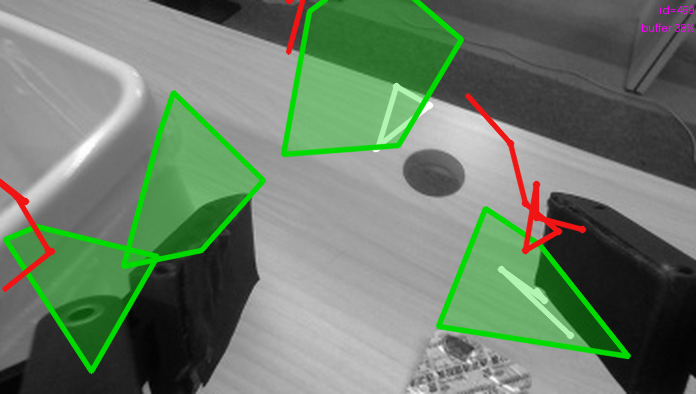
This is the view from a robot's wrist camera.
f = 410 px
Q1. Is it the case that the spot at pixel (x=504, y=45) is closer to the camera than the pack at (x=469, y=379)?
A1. No.

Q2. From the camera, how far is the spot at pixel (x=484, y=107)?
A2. Approximately 49.6 inches.

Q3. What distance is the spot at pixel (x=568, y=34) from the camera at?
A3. Approximately 58.6 inches.

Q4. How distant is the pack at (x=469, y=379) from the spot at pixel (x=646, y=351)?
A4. Approximately 6.8 inches.

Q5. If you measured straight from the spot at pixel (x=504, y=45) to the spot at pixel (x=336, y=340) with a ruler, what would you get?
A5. Approximately 58.1 inches.

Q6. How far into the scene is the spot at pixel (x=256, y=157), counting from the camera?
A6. Approximately 13.0 inches.

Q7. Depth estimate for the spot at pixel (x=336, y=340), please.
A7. Approximately 9.8 inches.

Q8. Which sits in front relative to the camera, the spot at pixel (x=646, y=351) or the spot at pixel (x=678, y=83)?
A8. The spot at pixel (x=646, y=351).

